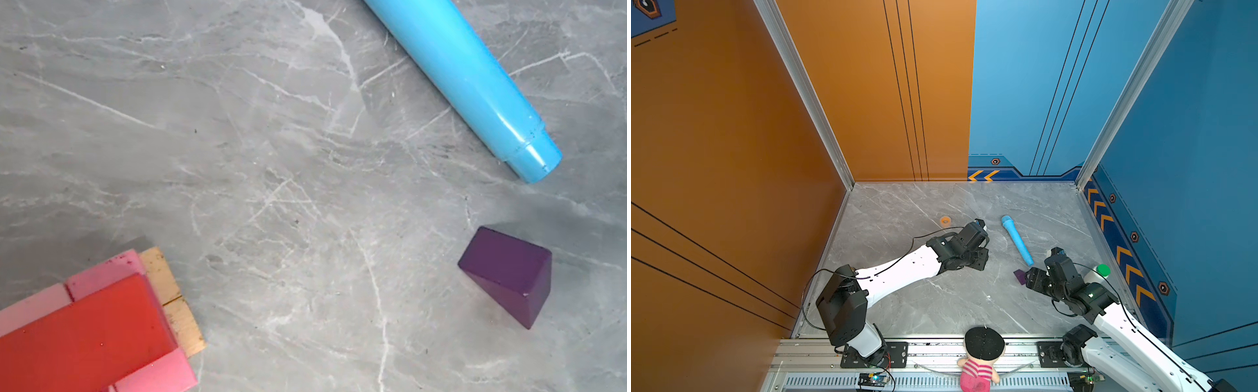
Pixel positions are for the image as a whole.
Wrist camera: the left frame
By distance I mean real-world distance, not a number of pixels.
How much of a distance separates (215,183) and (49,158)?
7.6 cm

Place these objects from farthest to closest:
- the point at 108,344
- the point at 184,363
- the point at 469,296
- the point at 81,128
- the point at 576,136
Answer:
1. the point at 576,136
2. the point at 469,296
3. the point at 81,128
4. the point at 184,363
5. the point at 108,344

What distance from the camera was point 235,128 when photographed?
0.25 m

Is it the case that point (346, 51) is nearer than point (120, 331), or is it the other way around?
point (120, 331)

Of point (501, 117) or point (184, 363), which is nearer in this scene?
point (184, 363)

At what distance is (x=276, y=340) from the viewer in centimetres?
23.1

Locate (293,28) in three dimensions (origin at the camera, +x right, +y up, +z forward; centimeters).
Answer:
(-1.1, 8.7, 27.6)

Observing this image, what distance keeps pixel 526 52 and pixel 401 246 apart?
0.16 meters

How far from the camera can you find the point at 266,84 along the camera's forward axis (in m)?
0.26

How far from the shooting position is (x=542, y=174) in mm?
267

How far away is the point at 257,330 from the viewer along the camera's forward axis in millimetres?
230

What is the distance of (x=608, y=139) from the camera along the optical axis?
31.4 cm

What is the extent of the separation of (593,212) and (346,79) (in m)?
0.18

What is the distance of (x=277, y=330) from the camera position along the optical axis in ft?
0.76

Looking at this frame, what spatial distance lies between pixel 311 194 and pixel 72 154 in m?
0.12

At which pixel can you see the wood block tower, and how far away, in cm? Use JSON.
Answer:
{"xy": [76, 354], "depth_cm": 15.6}

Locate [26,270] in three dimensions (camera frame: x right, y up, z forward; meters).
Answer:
(-0.129, -0.032, 0.213)

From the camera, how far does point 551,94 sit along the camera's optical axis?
1.021ft
